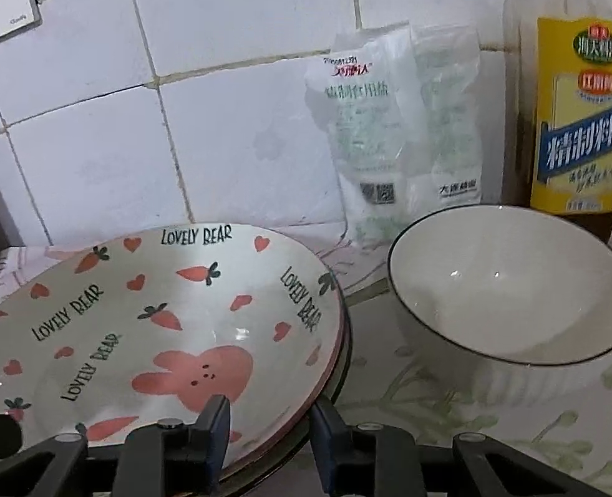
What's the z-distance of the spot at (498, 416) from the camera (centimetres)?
19.6 cm

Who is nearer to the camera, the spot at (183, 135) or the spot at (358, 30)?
the spot at (358, 30)

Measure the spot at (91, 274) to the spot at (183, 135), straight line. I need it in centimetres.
14.8 cm

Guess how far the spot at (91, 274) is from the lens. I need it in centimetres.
23.9 cm

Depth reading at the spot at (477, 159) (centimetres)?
29.4 cm

